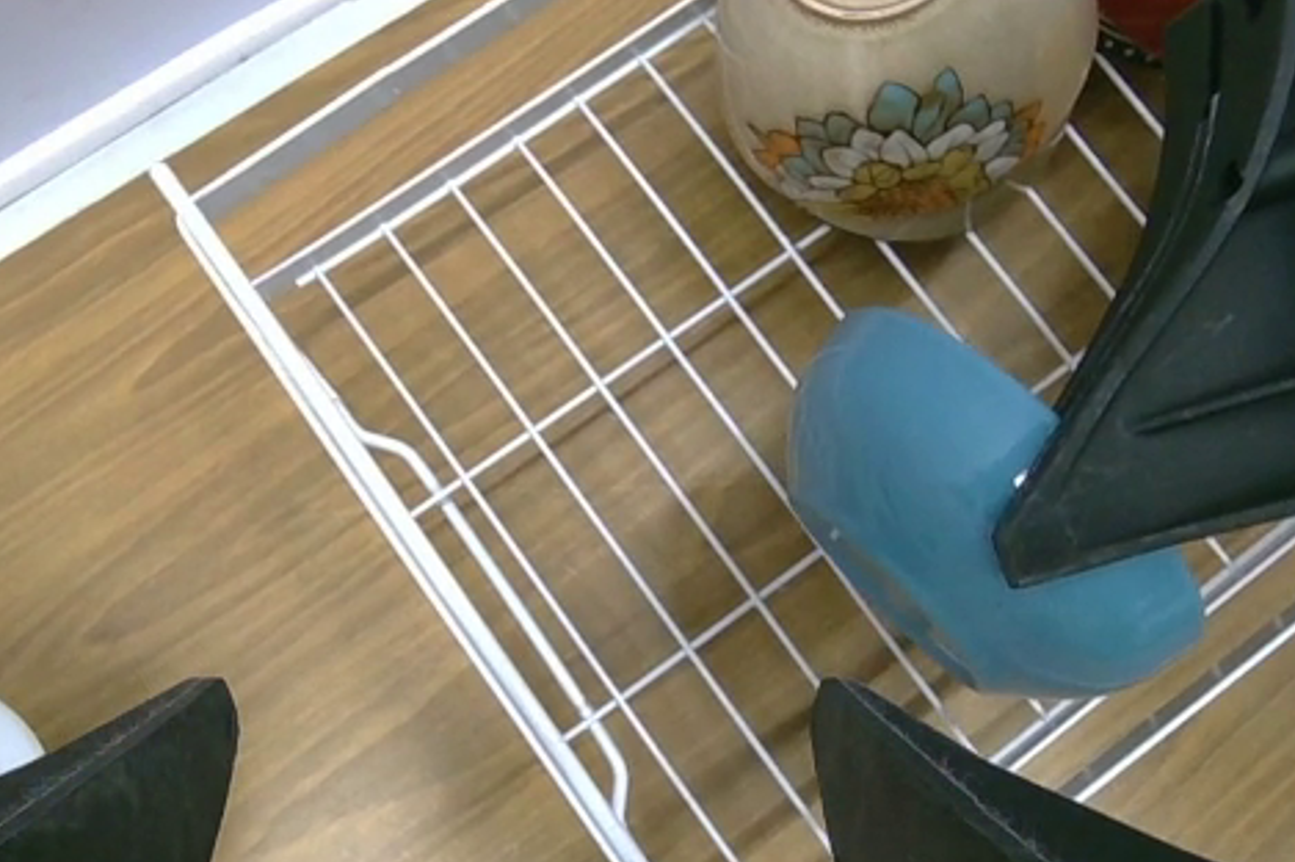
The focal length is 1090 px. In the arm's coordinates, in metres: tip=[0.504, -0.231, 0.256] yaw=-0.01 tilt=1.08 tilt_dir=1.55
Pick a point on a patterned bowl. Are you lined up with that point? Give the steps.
Patterned bowl: pixel (904, 31)
Going straight down, the gripper lands at: (531, 761)
Error right in the picture ≈ 0.099 m
Error up in the picture ≈ 0.188 m
Picture right, in the arm's axes = (cos(yaw), sin(yaw)) = (cos(-0.01), sin(-0.01)) = (1.000, -0.010)
Picture up, in the arm's axes = (-sin(yaw), cos(yaw)) = (0.010, 1.000)
Move = error right * picture right + error up * picture up = 0.099 * (1.000, -0.010) + 0.188 * (0.010, 1.000) = (0.101, 0.187) m
Target = tip + move = (0.504, -0.231) + (0.101, 0.187) = (0.605, -0.044) m
Length of the move = sqrt(0.101^2 + 0.187^2) = 0.213 m
Lined up (within 0.02 m)? 0.213 >= 0.02, so no
